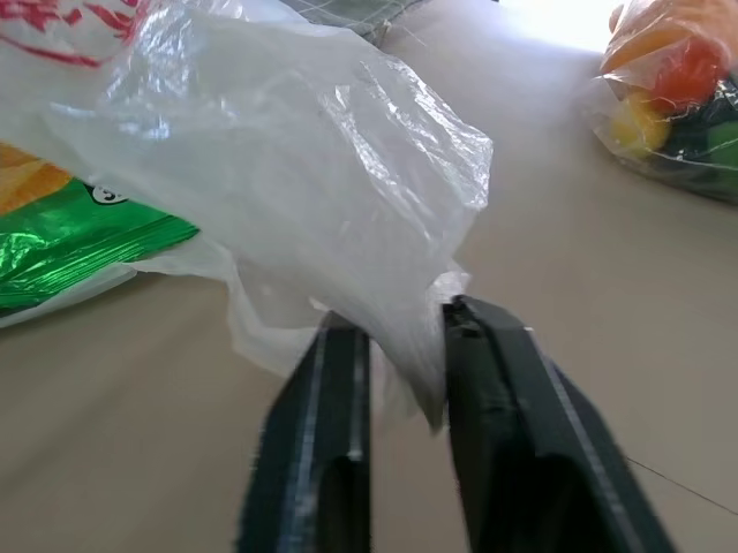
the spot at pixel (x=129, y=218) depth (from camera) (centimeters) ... 15.6
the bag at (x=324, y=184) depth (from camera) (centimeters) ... 8.8
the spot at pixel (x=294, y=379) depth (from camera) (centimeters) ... 6.9
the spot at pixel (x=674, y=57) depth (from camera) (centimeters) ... 22.4
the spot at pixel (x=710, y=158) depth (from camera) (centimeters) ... 22.6
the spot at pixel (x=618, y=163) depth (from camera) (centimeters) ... 24.2
